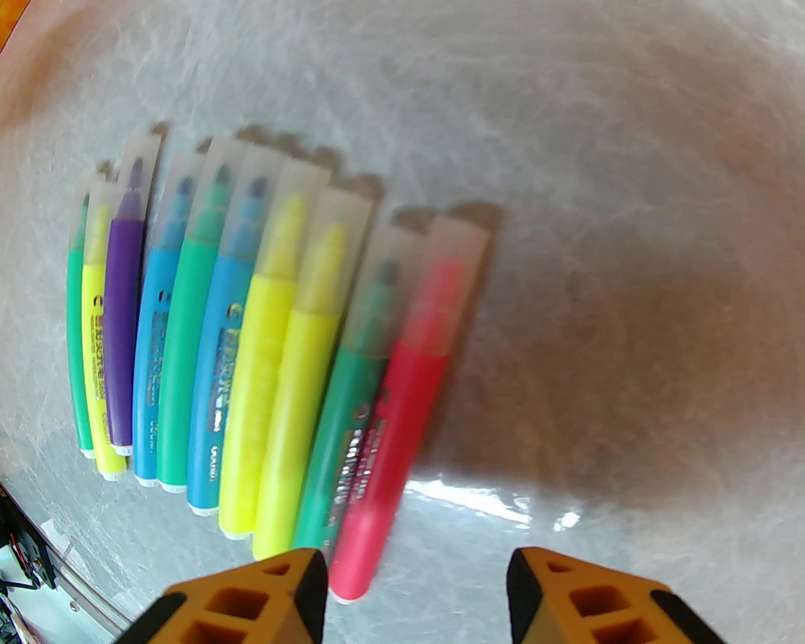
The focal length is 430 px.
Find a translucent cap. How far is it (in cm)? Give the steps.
Pixel: (334, 244)
Edge pixels: (306, 245), (357, 260)
Apparent size = sqrt((357 - 306)**2 + (260 - 245)**2) = 53 px
Actual size ~ 1.6 cm
Distance = focal length * actual size / apparent size = 430 * 1.6 / 53 = 13.0 cm
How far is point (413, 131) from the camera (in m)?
0.12
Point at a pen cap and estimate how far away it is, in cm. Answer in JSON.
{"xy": [456, 242], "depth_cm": 11.7}
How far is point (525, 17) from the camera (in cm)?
10.1
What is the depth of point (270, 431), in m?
0.13
